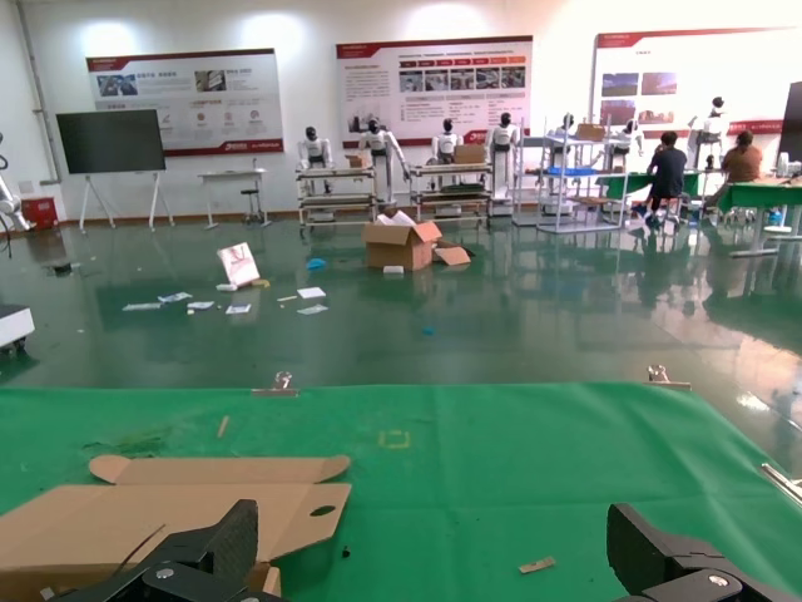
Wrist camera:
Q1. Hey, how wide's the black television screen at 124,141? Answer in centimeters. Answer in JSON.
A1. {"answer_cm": 74.8}

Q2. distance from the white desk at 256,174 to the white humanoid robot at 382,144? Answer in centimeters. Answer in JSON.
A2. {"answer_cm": 187.5}

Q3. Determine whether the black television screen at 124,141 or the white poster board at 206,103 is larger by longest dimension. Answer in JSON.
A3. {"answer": "white poster board"}

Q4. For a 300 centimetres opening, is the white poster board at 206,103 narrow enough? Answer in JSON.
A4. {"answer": true}

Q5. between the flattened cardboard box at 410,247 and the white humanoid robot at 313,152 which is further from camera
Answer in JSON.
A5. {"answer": "white humanoid robot"}

